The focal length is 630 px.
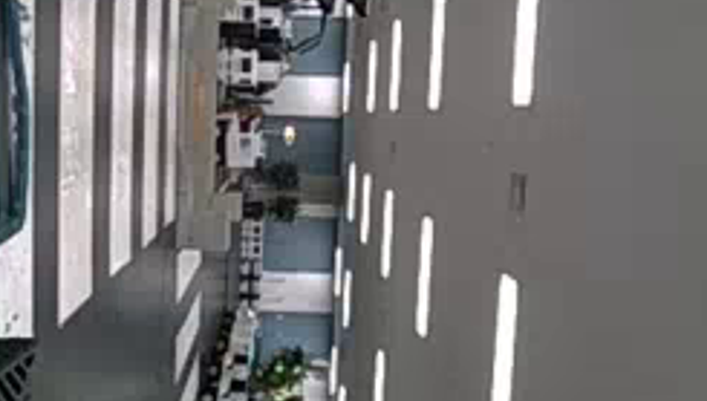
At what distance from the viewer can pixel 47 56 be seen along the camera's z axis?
2.701 meters

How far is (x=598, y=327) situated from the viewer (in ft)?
10.722

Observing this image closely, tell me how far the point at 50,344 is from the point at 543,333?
2744 mm

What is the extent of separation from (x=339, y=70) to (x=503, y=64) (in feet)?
31.486

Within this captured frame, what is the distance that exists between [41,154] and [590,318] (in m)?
2.799

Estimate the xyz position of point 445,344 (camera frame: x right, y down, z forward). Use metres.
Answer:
(0.811, 1.303, 5.923)

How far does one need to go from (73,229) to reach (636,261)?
2.750m

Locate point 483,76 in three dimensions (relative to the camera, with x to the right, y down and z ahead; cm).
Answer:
(101.5, -99.6, 509.7)

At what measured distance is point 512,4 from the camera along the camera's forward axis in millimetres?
4535

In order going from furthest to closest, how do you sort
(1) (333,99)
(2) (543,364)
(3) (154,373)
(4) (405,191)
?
(1) (333,99)
(4) (405,191)
(3) (154,373)
(2) (543,364)

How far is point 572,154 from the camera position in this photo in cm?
357.1

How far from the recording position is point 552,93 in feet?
12.671

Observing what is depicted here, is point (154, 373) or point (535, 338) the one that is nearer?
point (535, 338)

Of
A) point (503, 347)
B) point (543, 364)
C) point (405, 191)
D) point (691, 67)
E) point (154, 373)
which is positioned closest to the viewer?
point (691, 67)

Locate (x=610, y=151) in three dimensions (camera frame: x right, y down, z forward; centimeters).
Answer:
(122.8, -24.5, 319.2)

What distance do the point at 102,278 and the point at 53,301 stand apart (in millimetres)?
831

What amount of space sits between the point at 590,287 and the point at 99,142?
2.821m

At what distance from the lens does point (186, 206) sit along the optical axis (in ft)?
21.866

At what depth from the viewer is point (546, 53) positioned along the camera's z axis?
393.4cm

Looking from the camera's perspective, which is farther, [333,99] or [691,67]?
[333,99]

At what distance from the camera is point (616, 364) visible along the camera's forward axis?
10.201 feet

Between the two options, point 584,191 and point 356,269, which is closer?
point 584,191

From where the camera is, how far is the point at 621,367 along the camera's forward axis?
3055 millimetres
